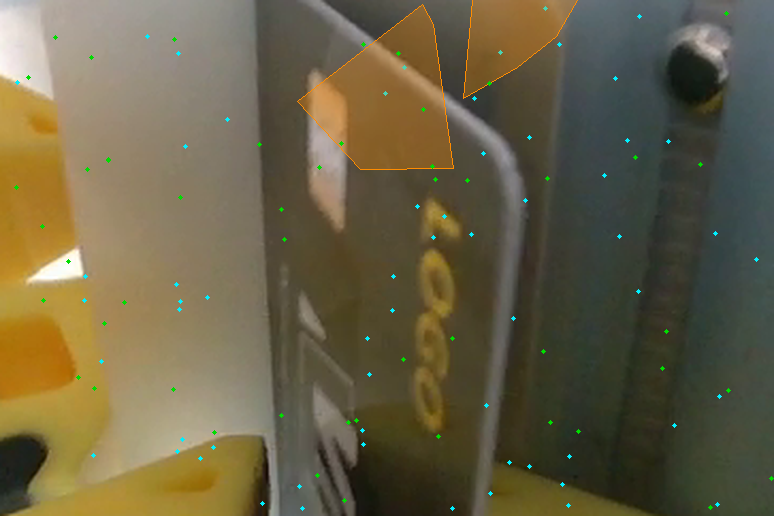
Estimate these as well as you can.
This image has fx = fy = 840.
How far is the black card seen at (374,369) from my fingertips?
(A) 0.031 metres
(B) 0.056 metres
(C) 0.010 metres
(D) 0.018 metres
A
